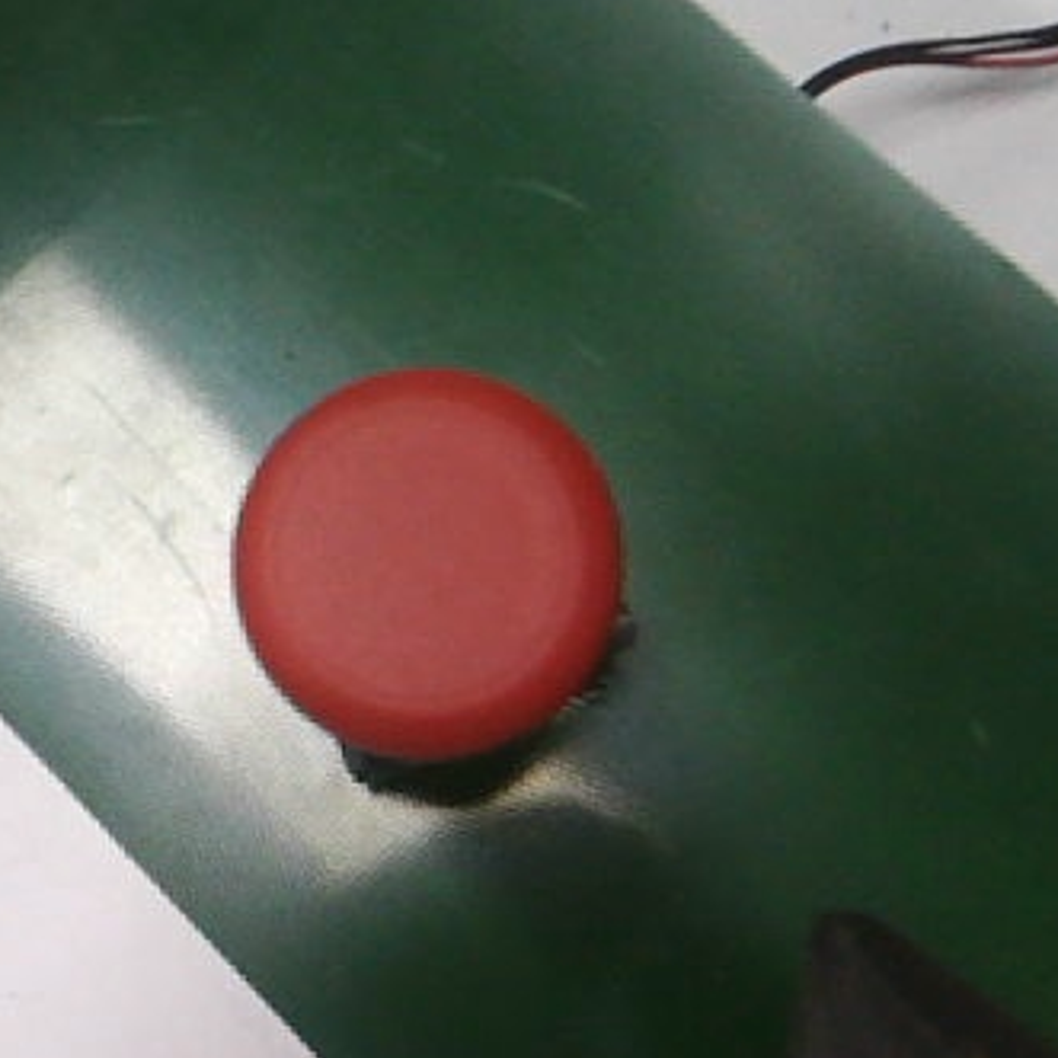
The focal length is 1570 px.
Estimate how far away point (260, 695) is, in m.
0.23
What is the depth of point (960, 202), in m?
0.29
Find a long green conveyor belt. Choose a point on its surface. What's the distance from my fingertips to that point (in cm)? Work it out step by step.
Where the fingertips would meet: at (356, 1053), depth ≈ 11.7 cm
Long green conveyor belt: at (1, 202), depth ≈ 24.3 cm
Forward = object depth - fingertip depth = 24.3 - 11.7 = 12.6 cm
Right of the fingertips ≈ -5.1 cm
Down from the fingertips ≈ -9.6 cm
Straight-line distance = √(forward² + right² + down²) = √(12.6² + (-5.1)² + (-9.6)²) = 16.6 cm
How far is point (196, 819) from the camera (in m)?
0.22
